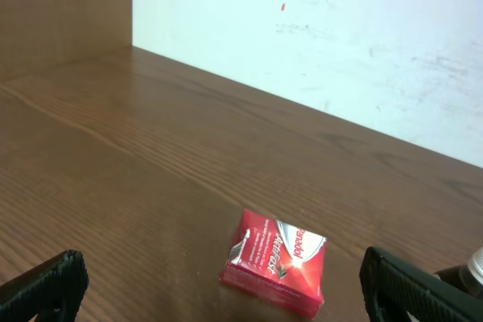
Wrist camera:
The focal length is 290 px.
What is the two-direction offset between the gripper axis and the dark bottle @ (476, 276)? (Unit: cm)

Go 17.4 centimeters right and 8.2 centimeters down.

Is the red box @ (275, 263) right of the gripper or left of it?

I'm going with right.

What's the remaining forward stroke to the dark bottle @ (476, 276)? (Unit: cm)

6.9 centimeters from the fingertips.

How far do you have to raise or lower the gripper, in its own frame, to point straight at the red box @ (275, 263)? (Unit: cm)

The gripper should go 11.5 centimeters down.

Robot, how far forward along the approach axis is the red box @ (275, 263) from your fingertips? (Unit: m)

0.114 meters forward.

